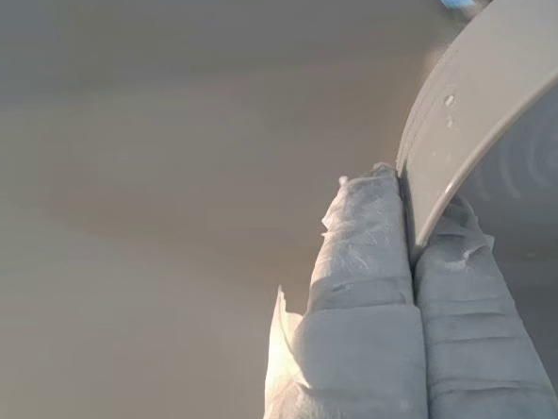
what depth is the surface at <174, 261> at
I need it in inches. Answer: The depth is 23.1 in.
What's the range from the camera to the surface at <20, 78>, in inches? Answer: Around 20.8 in.
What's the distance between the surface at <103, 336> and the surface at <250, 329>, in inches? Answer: Best guess: 5.5 in.
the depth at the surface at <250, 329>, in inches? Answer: Depth: 24.5 in.
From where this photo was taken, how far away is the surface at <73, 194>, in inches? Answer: That's 21.8 in.
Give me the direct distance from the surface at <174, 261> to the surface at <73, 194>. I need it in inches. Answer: approx 4.2 in
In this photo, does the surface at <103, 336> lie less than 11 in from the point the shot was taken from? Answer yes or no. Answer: No
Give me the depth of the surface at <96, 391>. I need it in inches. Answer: Estimated at 22.6 in.
